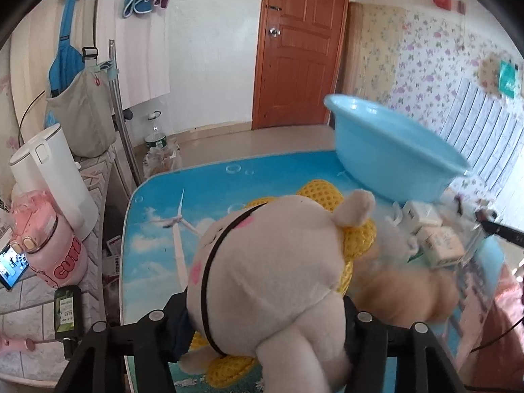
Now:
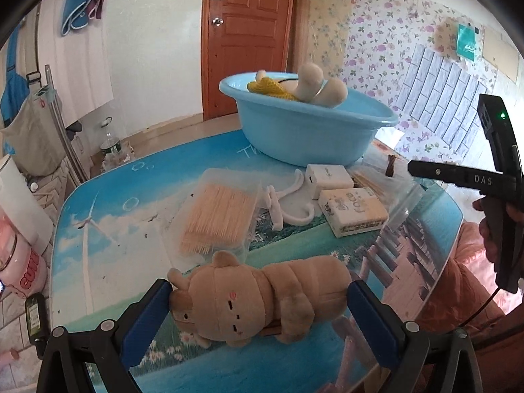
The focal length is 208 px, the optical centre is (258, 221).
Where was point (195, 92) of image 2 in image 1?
[247, 99]
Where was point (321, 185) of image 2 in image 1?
[423, 222]
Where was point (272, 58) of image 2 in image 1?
[323, 75]
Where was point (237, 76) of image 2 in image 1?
[337, 96]
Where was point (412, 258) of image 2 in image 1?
[475, 289]
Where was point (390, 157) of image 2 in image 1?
[457, 199]
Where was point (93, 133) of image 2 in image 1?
[139, 124]
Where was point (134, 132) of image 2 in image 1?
[182, 130]
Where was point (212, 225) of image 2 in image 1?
hidden
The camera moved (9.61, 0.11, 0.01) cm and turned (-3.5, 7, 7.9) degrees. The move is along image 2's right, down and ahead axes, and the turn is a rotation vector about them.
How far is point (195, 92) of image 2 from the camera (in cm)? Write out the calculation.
Same point in image 1: (247, 99)
Lens distortion: too large to triangulate
Depth by eye ≈ 135.9 cm
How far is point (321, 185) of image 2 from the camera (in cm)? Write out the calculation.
Same point in image 1: (423, 222)
Lens distortion: too large to triangulate
Depth by eye ≈ 20.1 cm
